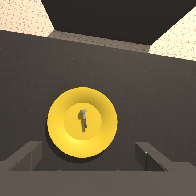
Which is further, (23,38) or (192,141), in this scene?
(192,141)

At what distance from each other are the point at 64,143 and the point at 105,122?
10.3 cm

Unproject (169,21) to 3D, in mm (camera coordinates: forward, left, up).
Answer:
(745, -365, 391)

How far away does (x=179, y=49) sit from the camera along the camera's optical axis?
1.064 meters

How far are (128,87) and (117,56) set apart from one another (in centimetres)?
7.7

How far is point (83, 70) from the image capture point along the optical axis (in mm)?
324

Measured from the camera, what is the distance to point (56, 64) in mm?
320

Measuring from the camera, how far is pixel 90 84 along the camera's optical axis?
1.064 feet

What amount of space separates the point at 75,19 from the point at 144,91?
713 millimetres

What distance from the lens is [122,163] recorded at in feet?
1.073

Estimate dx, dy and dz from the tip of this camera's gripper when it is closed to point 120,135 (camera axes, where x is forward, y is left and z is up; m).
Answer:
(0.181, -0.060, -0.033)

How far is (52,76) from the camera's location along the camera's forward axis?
12.54 inches

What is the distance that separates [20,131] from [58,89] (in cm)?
12.9

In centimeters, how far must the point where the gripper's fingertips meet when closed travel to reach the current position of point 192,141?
30.2

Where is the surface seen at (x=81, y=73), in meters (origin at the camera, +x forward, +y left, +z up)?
(0.323, 0.039, 0.056)

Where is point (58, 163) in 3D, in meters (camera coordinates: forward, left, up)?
(0.317, 0.090, -0.150)

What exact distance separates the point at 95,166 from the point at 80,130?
0.090 m

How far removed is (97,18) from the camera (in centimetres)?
79.0

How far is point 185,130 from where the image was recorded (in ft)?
1.110

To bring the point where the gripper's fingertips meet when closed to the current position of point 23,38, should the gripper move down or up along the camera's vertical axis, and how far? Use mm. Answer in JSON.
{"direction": "up", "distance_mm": 191}

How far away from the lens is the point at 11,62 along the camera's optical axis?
1.026ft

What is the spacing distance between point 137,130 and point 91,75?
0.544 ft
